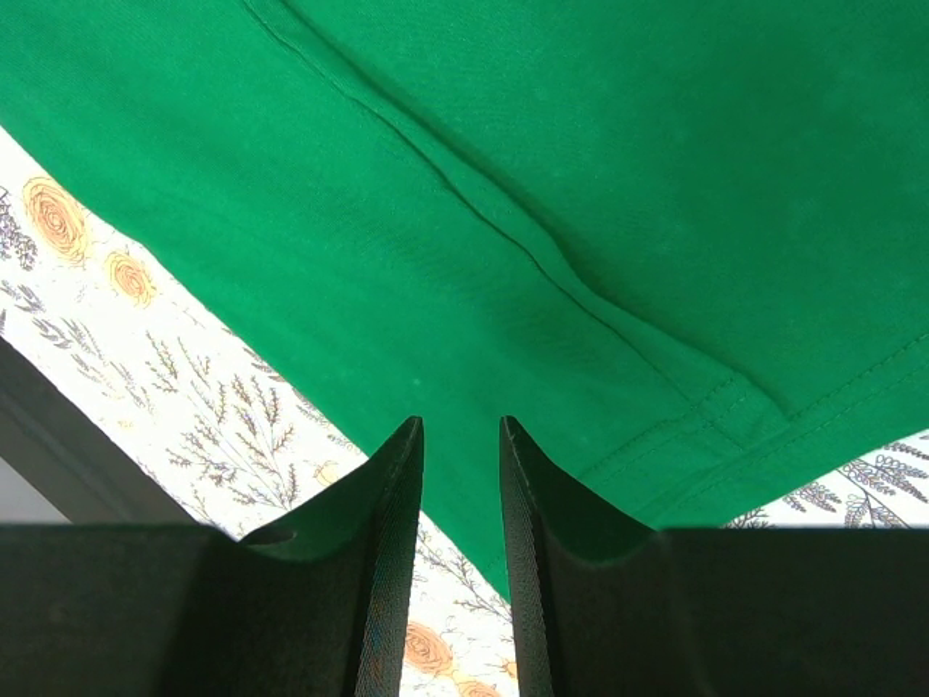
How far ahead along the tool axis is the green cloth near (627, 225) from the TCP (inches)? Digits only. 1.6
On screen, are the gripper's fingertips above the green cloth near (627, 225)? no
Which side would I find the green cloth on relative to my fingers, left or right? right
